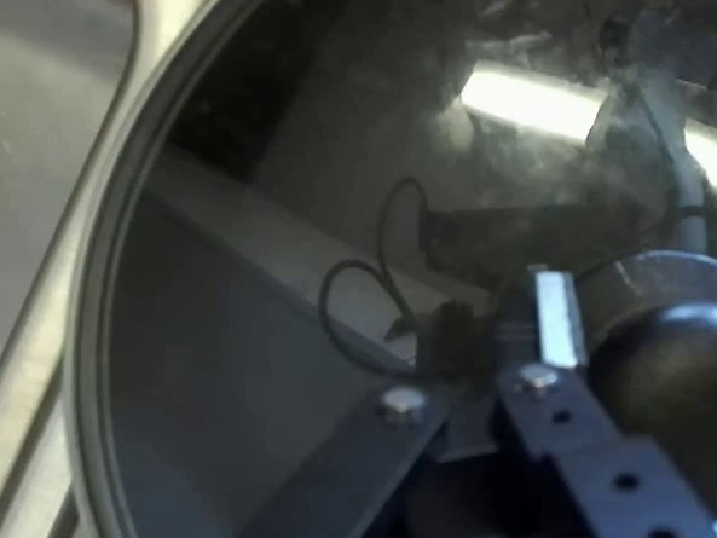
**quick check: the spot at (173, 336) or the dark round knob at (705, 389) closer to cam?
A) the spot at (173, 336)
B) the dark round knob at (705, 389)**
B

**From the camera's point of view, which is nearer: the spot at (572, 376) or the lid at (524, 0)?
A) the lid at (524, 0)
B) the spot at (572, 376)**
B

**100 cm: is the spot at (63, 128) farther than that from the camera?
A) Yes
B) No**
B

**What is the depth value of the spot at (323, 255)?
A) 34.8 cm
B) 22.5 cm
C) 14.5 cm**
B

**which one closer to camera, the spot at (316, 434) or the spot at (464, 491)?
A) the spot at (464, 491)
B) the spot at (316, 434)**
A

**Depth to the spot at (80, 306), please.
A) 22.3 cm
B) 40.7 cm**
A

